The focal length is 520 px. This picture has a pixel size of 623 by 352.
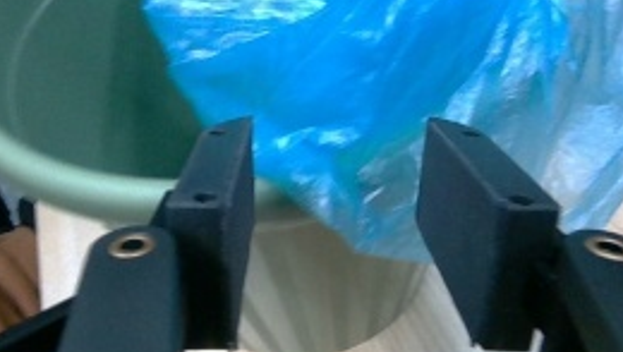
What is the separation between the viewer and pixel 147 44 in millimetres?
278

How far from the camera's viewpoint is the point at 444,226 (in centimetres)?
9.4

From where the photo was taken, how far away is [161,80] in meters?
0.296

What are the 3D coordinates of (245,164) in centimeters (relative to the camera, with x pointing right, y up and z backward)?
(-1.1, 0.2, -8.9)

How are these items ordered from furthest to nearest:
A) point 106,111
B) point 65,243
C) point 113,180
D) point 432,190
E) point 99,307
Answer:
point 65,243, point 106,111, point 113,180, point 432,190, point 99,307

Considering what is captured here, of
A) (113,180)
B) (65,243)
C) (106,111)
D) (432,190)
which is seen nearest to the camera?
(432,190)

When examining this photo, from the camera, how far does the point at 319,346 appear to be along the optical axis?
27.4 cm

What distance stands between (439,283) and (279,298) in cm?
12.4

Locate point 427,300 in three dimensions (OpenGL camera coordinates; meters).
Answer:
(0.065, -0.070, -0.303)

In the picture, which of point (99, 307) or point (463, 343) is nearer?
point (99, 307)

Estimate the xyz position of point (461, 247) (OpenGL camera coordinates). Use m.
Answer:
(0.024, -0.012, -0.087)

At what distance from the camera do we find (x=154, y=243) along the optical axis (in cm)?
6.8

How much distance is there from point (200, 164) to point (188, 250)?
0.63 inches

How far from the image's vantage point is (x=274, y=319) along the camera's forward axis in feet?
0.788

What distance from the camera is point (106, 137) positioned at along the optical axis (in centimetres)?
26.2

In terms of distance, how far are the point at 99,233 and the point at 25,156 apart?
0.788 ft

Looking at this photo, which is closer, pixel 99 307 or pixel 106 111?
pixel 99 307

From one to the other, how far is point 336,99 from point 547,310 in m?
0.091

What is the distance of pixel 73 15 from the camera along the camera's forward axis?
23.5cm

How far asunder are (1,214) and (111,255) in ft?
1.949

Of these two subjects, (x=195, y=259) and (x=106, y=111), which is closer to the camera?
(x=195, y=259)

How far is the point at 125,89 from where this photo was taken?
27.5cm

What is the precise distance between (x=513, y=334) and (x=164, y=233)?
5.4 cm
